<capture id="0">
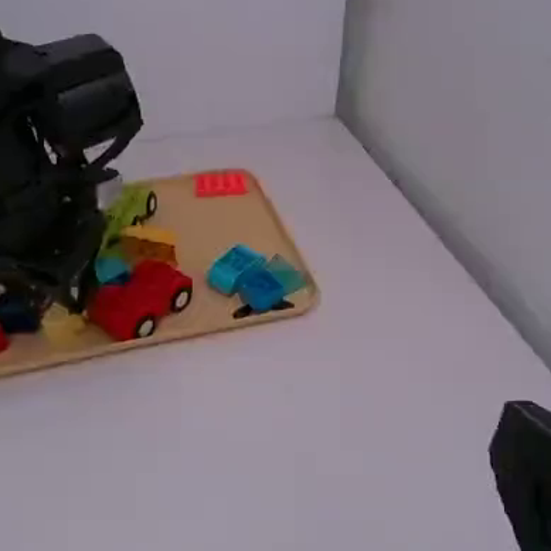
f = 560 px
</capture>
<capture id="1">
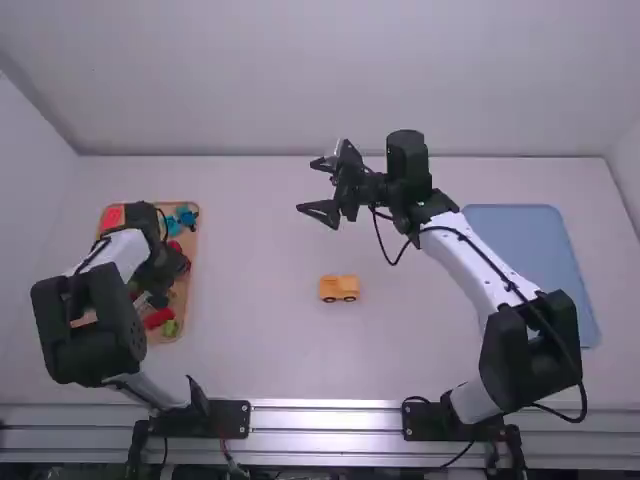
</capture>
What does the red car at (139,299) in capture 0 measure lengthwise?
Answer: 3.7in
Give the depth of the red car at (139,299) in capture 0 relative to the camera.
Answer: 20.5in
